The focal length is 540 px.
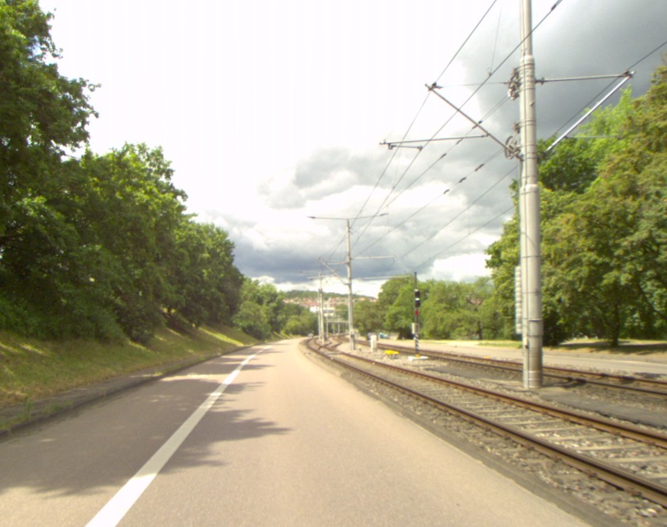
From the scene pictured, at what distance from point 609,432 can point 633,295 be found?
2139 centimetres

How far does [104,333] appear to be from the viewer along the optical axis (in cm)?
2545

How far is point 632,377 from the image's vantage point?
16.1 meters

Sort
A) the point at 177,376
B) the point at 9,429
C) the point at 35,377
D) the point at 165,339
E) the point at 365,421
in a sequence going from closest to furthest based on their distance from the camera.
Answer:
the point at 9,429 < the point at 365,421 < the point at 35,377 < the point at 177,376 < the point at 165,339

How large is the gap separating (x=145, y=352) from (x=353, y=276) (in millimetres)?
20371

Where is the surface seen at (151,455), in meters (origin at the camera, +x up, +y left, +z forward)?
(-2.75, 2.66, 7.20)

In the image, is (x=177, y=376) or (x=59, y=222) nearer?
(x=59, y=222)

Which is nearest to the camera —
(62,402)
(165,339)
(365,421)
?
(365,421)

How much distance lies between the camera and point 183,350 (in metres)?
36.4

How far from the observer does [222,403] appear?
1285 cm

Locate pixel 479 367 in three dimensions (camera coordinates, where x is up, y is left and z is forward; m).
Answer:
(-4.03, -5.39, 21.27)

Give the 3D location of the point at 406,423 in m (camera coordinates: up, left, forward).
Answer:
(-2.83, -1.22, 9.49)

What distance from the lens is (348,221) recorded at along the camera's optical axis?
45.1 meters

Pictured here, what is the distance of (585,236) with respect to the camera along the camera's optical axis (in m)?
27.9

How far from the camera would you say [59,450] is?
24.6 ft

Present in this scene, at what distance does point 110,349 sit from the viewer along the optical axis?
24673 millimetres

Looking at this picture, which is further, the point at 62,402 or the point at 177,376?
the point at 177,376

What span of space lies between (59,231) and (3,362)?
6.75 m

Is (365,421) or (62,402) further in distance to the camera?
(62,402)

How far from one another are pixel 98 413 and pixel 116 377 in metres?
7.89

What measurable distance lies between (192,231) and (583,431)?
153ft

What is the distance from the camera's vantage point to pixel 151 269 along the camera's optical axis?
108ft

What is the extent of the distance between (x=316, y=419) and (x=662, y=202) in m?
16.8
